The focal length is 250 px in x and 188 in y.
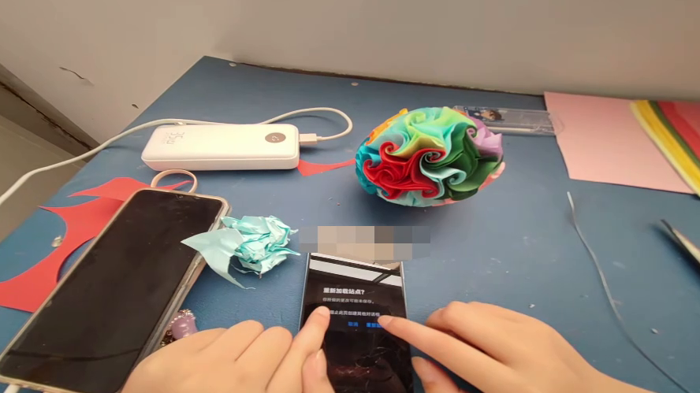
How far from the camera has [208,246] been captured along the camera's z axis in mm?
157

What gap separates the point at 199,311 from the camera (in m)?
0.159

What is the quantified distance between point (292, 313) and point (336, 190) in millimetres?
154

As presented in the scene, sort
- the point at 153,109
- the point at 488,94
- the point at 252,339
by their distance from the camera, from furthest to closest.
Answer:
1. the point at 488,94
2. the point at 153,109
3. the point at 252,339

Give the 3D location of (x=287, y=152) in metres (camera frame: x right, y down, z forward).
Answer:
(-0.063, -0.057, 0.254)

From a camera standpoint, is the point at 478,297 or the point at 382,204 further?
the point at 382,204

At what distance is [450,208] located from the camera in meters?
0.251

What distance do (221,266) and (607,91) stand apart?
56.5 cm

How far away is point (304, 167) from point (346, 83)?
0.756 feet

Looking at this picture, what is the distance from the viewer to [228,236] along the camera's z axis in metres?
0.159

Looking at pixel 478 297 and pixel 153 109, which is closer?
pixel 478 297

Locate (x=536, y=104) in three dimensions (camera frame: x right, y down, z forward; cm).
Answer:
(25.4, -16.3, 40.2)

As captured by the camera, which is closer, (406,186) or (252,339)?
(252,339)

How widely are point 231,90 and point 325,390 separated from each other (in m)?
0.440

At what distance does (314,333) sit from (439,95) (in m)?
0.430

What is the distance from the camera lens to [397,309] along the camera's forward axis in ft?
0.555

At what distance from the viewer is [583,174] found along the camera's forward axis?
0.305 meters

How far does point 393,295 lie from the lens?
0.176 m

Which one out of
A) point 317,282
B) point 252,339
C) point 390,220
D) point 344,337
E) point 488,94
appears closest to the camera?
point 252,339

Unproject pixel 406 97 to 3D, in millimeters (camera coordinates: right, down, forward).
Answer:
(77, -181, 396)

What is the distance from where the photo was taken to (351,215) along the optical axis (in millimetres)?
235

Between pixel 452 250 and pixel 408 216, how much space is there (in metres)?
0.055

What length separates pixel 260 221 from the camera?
0.590 ft
